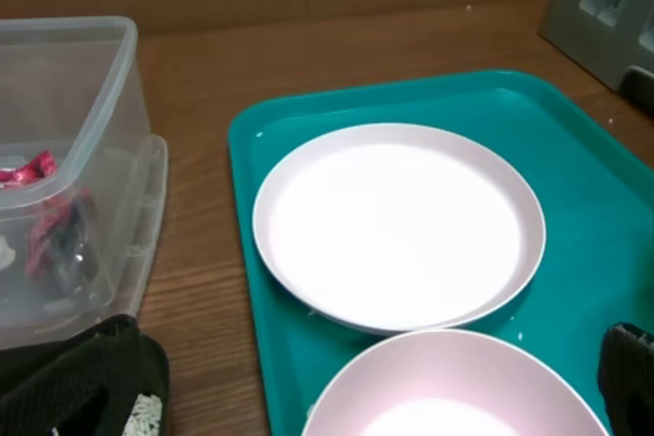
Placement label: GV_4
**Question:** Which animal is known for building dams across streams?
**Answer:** The beaver

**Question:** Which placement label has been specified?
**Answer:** GV_4

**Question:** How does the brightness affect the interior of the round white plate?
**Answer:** The interior is overexposed and appears as a nearly featureless white area.

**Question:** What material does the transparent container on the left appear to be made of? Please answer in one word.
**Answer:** Plastic

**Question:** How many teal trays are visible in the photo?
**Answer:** There is one teal tray visible.

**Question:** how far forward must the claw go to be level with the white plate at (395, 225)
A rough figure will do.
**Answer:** 8 in.

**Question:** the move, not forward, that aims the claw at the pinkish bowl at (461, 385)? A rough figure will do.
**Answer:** Right: 2 in and down: 4 in.

